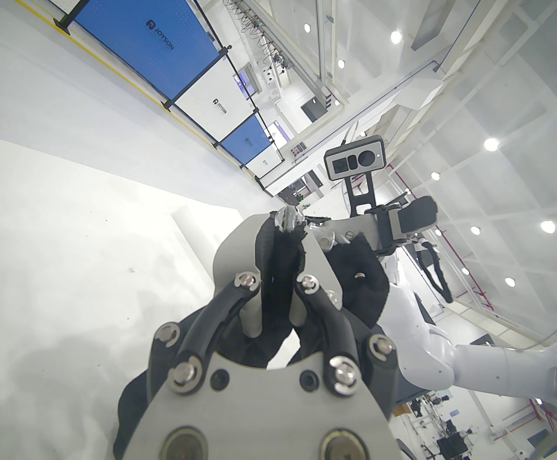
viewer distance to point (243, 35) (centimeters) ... 441.5
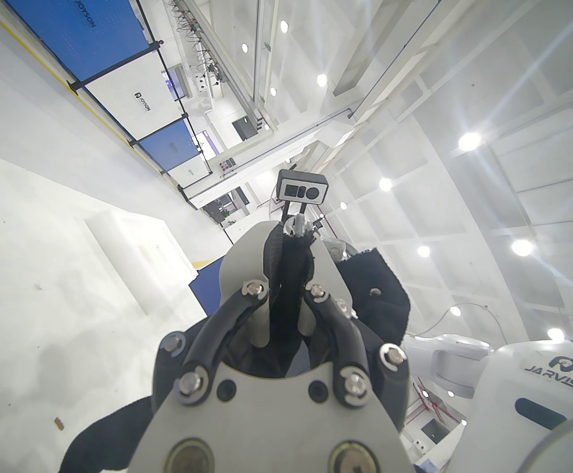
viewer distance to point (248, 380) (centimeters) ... 6.3
